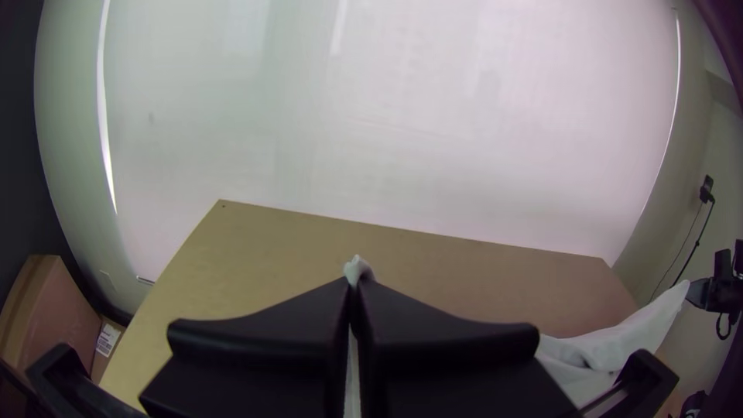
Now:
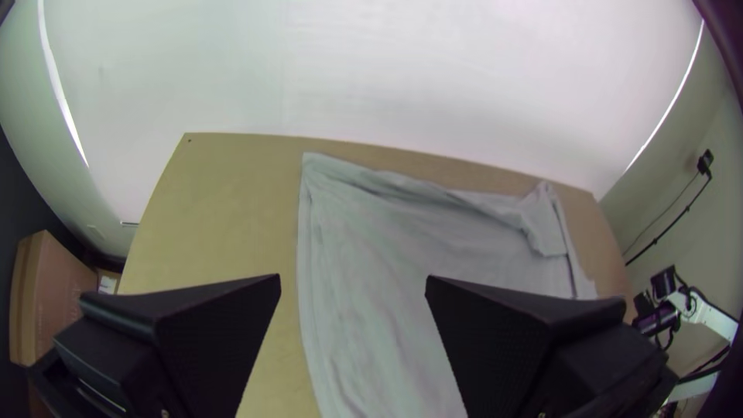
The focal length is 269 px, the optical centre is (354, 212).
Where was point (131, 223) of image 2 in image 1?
[147, 280]
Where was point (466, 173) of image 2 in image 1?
[482, 253]
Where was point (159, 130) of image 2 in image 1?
[194, 193]
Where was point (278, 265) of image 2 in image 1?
hidden
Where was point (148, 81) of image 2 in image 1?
[193, 143]
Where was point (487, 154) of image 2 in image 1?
[501, 236]
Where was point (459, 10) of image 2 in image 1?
[469, 99]
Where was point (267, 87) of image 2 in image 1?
[303, 168]
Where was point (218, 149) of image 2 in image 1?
[252, 219]
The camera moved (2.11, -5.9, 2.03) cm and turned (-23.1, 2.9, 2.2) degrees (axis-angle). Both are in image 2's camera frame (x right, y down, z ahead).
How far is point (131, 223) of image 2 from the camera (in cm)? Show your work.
In image 1: (147, 280)
Lens distortion: too large to triangulate
Depth: about 69.0 cm
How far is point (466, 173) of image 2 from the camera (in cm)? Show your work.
In image 1: (482, 253)
Lens distortion: too large to triangulate
Depth: about 53.8 cm
